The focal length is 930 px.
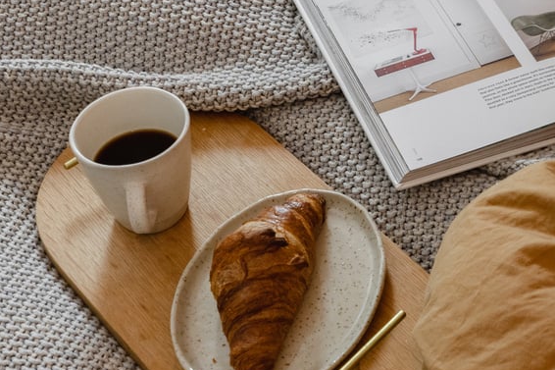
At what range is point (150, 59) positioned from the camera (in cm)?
82

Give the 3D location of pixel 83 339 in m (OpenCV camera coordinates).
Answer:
(-0.14, 0.11, 0.68)

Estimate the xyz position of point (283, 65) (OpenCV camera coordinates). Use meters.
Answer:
(0.01, -0.11, 0.82)

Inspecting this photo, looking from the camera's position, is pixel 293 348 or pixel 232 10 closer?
pixel 293 348

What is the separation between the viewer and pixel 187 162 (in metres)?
0.68

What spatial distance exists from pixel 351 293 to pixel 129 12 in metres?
0.34

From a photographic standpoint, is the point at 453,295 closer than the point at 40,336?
Yes

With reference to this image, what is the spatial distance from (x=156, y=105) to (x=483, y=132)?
0.84 feet

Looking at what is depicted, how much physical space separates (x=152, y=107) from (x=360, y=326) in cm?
22

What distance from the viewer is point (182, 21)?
0.83m

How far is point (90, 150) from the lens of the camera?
70 centimetres

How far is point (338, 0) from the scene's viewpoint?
0.82m

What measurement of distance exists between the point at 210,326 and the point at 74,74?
0.26 meters

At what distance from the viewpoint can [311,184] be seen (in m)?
0.75

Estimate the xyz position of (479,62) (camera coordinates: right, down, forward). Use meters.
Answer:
(0.17, -0.10, 0.77)

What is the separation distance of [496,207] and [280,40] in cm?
30

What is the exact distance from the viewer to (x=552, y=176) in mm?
607

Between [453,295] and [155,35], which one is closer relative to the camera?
[453,295]

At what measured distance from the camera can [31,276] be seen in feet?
2.35

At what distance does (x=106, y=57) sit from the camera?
826 millimetres

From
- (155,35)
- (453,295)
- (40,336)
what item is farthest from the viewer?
(155,35)

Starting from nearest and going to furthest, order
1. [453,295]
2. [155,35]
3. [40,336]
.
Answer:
[453,295]
[40,336]
[155,35]
